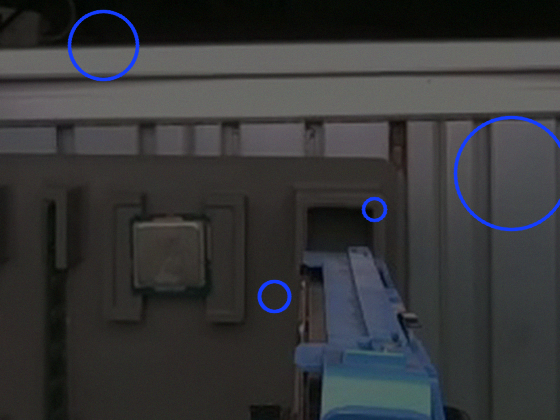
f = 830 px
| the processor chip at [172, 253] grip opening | 35mm. |
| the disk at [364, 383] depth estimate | 137mm. |
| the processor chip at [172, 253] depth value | 376mm. |
